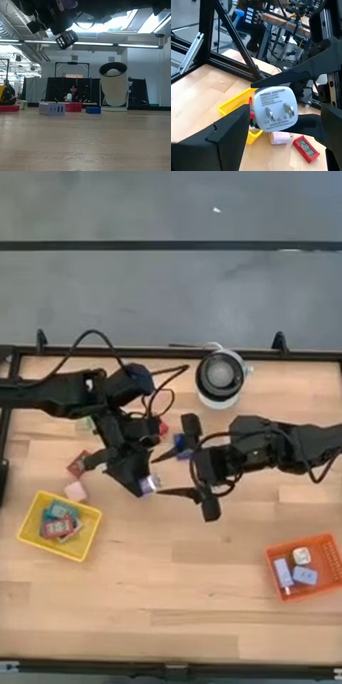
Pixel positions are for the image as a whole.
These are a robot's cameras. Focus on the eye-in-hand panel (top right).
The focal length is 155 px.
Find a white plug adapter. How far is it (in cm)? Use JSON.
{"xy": [274, 109], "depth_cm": 10.9}
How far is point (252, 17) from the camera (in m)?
1.788
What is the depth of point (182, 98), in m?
0.408
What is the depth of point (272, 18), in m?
1.640
